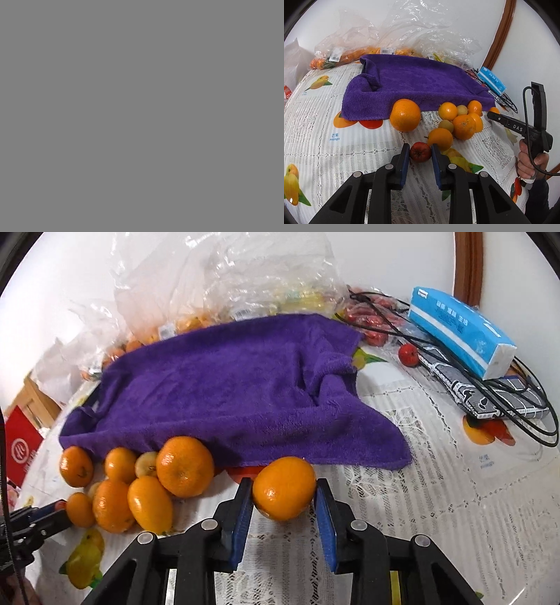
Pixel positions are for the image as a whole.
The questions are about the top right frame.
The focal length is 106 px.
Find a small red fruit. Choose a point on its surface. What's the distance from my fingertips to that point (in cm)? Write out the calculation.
Where the fingertips would meet: pixel (420, 147), depth ~ 13.1 cm
Small red fruit: pixel (420, 151), depth ~ 11.2 cm
Forward = object depth - fingertip depth = 11.2 - 13.1 = -1.9 cm
Right of the fingertips ~ 0.1 cm
Down from the fingertips ~ 0.0 cm
Straight-line distance = sqrt(forward**2 + right**2 + down**2) = sqrt((-1.9)**2 + 0.1**2 + 0.0**2) = 1.9 cm
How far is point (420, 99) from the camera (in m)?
0.161
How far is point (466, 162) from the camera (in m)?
0.139
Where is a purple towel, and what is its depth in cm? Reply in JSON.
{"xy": [415, 82], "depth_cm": 24.2}
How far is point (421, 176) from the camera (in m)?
0.112
